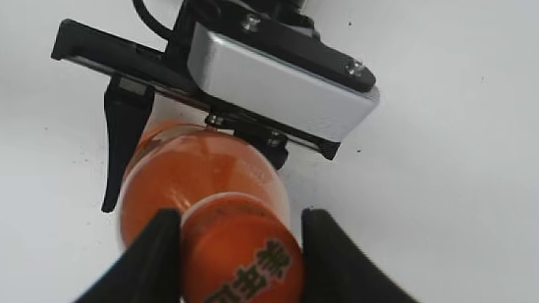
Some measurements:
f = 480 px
Figure out the distance from the fingertips to the orange-red cap at <244, 280>. Round it.
roughly 0.02 m

